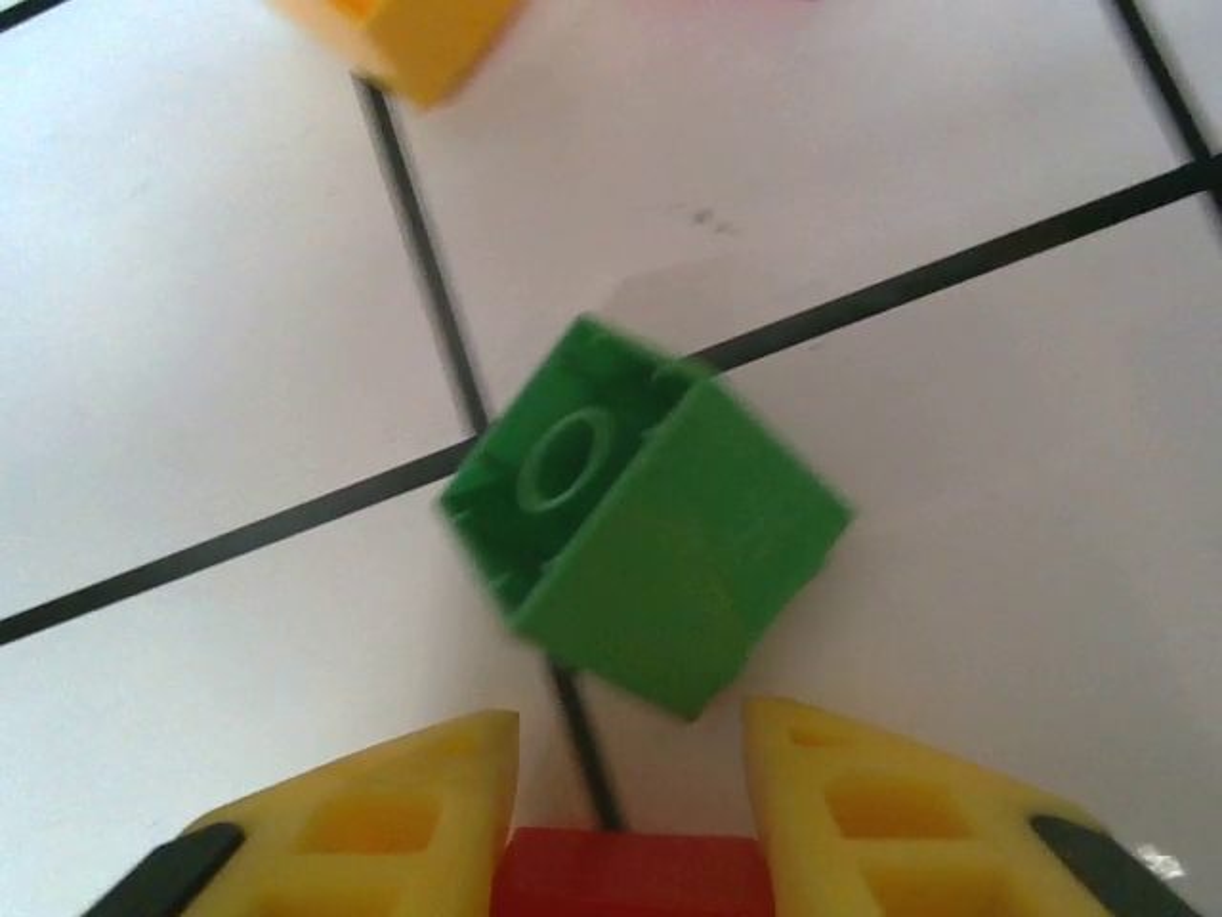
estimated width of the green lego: 4 centimeters
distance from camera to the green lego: 8 centimeters
